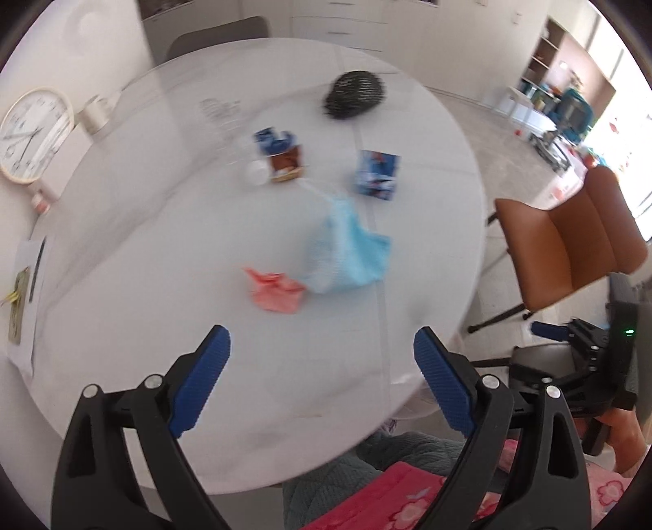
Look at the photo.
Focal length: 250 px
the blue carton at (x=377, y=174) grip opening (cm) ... 5
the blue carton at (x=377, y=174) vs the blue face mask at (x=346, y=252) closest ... blue face mask
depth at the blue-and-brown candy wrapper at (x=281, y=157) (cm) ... 33
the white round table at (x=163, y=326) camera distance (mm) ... 244
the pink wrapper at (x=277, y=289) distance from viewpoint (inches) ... 10
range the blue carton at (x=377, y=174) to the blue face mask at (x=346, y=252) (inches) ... 6
